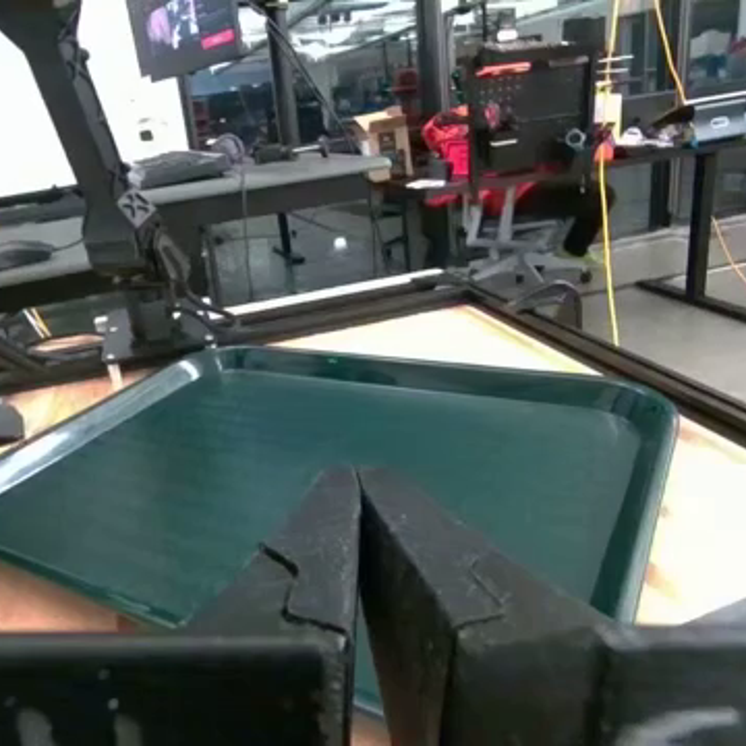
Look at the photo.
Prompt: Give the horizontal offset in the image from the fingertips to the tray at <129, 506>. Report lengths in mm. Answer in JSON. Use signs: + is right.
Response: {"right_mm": -130}

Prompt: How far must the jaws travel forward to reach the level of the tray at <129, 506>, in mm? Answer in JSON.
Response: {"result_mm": 305}

